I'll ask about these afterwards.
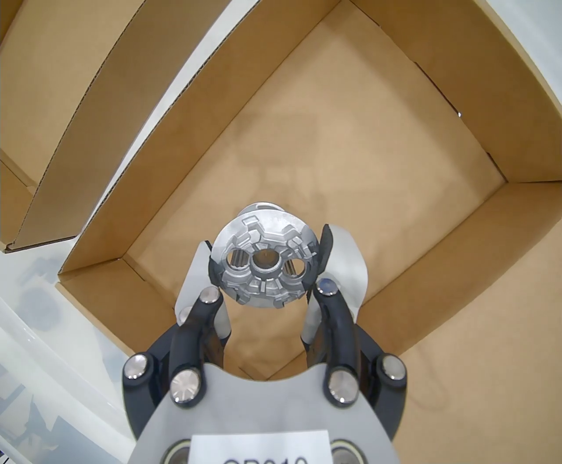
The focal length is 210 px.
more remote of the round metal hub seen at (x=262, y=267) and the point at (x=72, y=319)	The point at (x=72, y=319)
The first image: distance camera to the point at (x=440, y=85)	0.159 m
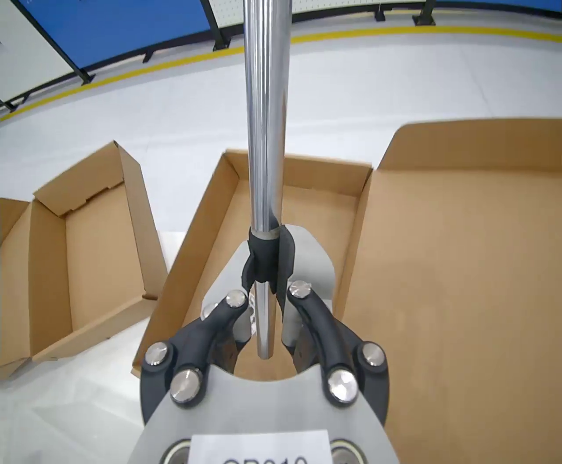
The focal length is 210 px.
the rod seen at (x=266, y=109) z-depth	0.077 m
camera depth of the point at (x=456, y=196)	0.207 m
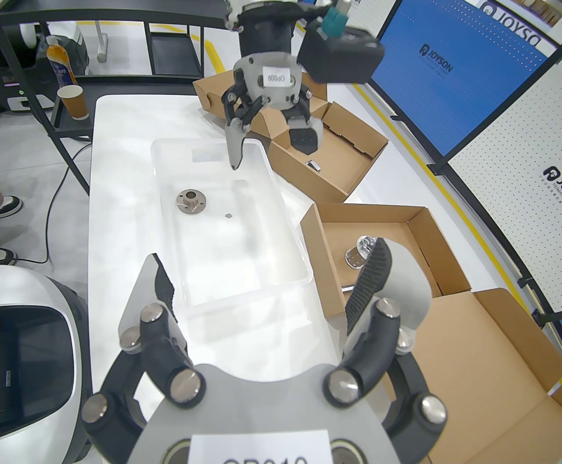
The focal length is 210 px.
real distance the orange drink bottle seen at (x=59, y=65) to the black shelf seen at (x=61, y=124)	0.215 m
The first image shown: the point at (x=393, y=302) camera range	0.181 m
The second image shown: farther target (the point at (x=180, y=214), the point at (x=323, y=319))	The point at (x=180, y=214)
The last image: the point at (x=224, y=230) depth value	0.394 m
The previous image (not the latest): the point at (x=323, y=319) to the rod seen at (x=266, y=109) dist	0.078 m
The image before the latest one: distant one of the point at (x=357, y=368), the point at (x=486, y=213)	The point at (x=486, y=213)
